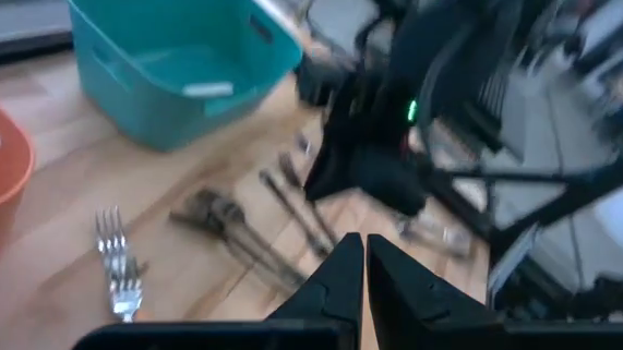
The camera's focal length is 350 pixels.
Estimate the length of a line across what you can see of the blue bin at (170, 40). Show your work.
Real size ≈ 27.2 cm
Edge pixels: (79, 68), (291, 68)
Size in pixels = 291 - 79 = 212 px
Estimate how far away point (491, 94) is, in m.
1.101
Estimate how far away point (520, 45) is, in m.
0.262
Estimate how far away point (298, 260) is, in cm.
46.3
